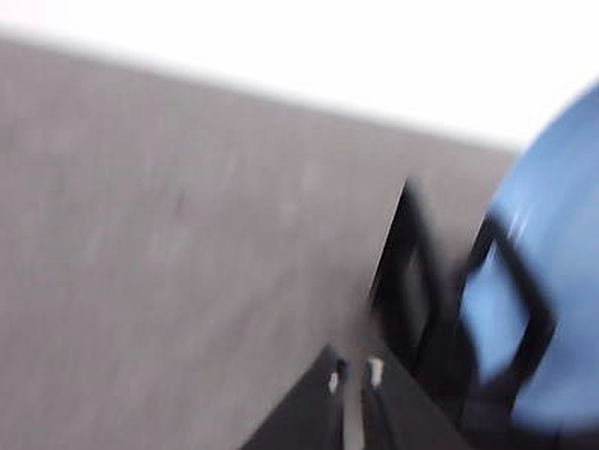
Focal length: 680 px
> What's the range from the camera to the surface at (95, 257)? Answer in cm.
40.1
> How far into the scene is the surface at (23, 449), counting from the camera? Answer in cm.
27.9
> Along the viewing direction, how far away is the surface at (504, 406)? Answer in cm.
31.9
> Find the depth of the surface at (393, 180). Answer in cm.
59.9
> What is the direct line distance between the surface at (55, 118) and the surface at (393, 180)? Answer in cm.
28.1
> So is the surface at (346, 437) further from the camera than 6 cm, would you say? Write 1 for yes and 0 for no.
1
